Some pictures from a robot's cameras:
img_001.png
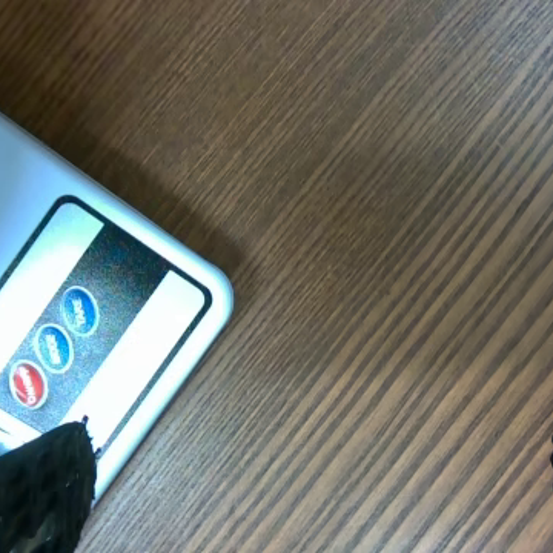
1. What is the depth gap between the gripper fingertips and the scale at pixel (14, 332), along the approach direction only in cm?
5.7 cm.
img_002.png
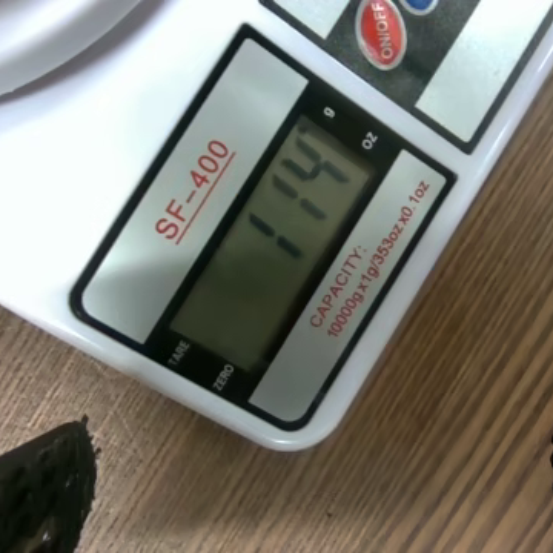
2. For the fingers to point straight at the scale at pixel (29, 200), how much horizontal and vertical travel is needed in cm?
Left: 5.9 cm, up: 4.4 cm.
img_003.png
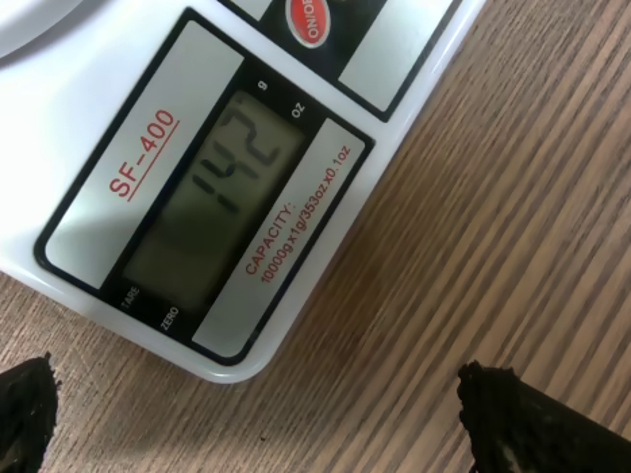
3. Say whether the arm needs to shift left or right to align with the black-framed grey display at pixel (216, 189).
Left.
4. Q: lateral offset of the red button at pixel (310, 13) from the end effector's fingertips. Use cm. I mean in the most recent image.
Right: 1.0 cm.
